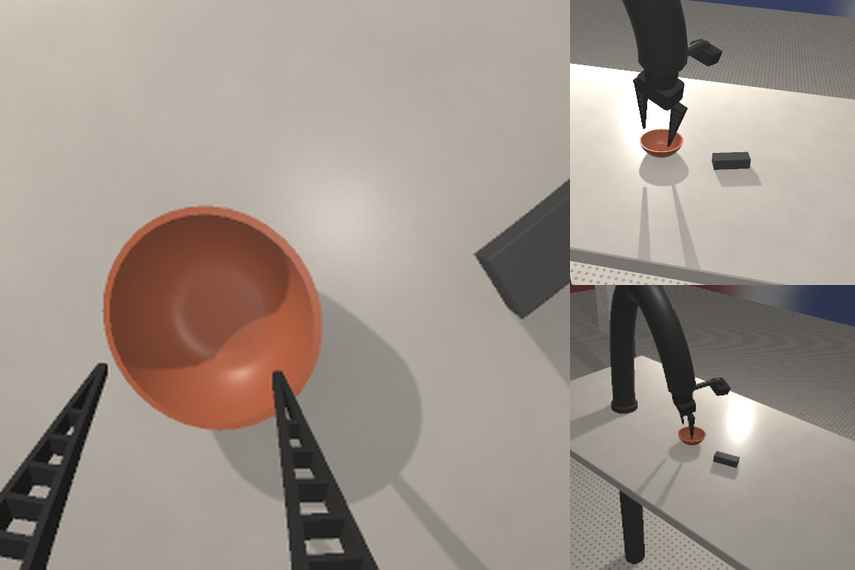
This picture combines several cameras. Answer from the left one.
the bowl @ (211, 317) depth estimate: 8 inches.
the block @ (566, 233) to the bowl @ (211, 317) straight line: 6 inches.
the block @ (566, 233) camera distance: 6 inches.
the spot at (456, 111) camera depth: 7 inches.
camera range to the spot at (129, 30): 7 inches.
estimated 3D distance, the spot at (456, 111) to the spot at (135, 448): 8 inches.
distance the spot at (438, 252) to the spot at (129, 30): 6 inches.
